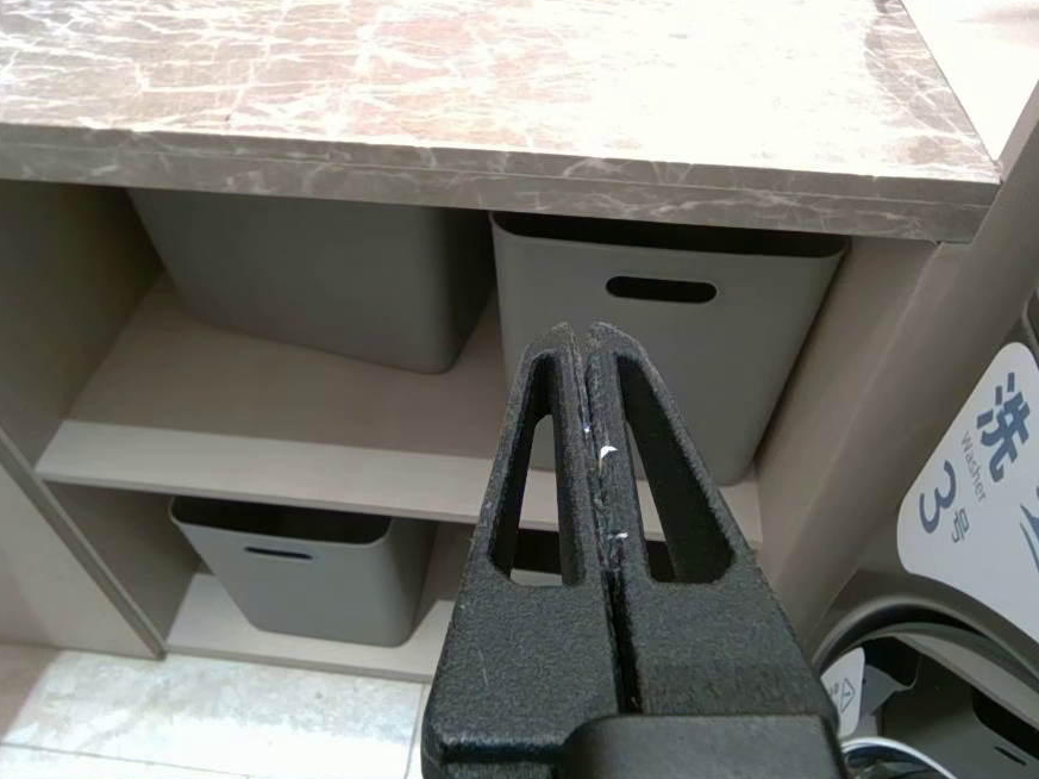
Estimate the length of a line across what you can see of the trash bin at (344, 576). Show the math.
True size ≈ 27.2 cm
Endpoints: (204, 560), (422, 585)
Size in the image = √((422 − 204)² + (585 − 560)²) = 219 px
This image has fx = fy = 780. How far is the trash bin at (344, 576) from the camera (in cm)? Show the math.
Depth = focal length × true size / size in the image = 780 × 27.2 / 219 = 96.9 cm
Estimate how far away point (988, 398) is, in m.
0.35
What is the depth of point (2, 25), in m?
0.50
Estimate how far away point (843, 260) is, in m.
0.55
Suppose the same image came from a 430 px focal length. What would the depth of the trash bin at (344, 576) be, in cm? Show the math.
Depth = focal length × true size / size in the image = 430 × 27.2 / 219 = 53.4 cm
